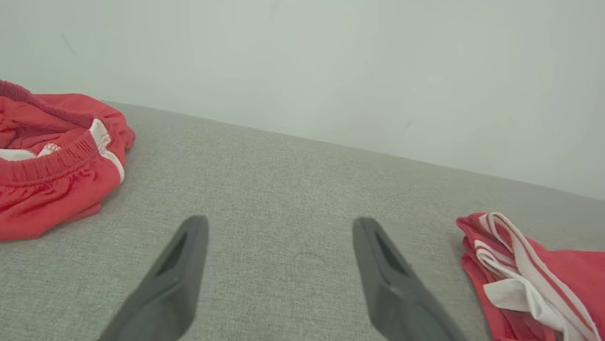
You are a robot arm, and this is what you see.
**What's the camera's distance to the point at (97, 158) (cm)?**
25.9 cm.

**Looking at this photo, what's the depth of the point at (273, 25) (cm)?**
The depth is 57.1 cm.

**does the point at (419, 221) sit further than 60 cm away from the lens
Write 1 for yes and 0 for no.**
0

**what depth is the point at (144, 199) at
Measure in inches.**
10.5 in or so.

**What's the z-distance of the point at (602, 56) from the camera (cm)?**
Approximately 62.2 cm.

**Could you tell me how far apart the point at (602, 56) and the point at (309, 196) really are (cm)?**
Approximately 59.4 cm.

